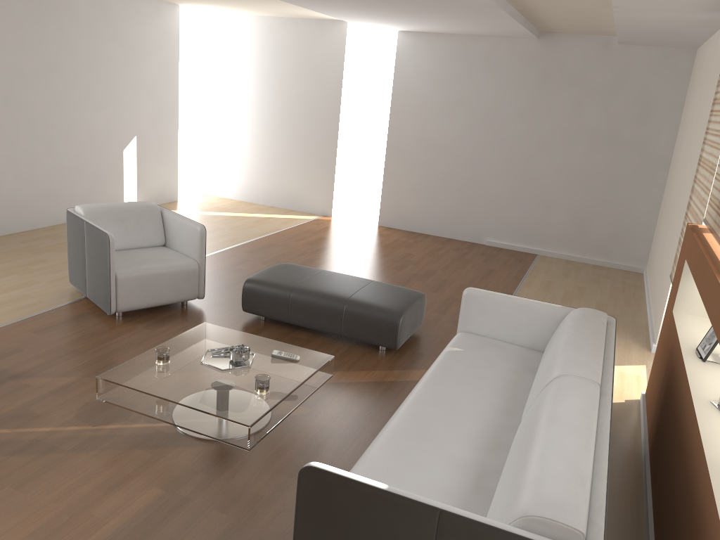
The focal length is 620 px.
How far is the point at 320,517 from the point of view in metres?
1.97

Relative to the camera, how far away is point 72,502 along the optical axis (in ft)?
8.70

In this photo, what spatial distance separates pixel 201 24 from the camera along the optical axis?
29.1ft

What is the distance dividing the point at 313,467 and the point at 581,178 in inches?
250

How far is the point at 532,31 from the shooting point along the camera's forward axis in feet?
22.0

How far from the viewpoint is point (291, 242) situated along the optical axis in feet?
23.7

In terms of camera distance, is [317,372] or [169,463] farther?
[317,372]

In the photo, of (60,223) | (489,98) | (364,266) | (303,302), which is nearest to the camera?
(303,302)

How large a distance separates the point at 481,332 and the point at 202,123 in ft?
21.9

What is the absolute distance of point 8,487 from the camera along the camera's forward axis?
8.87 ft

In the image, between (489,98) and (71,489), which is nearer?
(71,489)

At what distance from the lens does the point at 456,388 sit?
3170mm

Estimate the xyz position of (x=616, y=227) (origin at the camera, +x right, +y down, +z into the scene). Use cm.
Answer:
(303, -50, 737)

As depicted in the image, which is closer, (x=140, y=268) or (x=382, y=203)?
(x=140, y=268)

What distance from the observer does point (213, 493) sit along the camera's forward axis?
2791 mm

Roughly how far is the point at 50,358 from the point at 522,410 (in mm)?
2856

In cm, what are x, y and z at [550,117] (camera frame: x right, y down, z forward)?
(225, -181, 738)

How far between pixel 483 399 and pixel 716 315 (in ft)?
3.73

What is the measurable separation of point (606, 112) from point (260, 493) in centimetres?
610

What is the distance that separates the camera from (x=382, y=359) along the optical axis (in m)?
4.34

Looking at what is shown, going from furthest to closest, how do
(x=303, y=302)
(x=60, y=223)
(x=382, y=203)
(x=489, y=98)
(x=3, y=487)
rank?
(x=382, y=203)
(x=489, y=98)
(x=60, y=223)
(x=303, y=302)
(x=3, y=487)

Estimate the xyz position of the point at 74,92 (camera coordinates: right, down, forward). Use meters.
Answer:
(-3.15, -1.96, 6.87)

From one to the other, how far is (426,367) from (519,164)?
416 centimetres
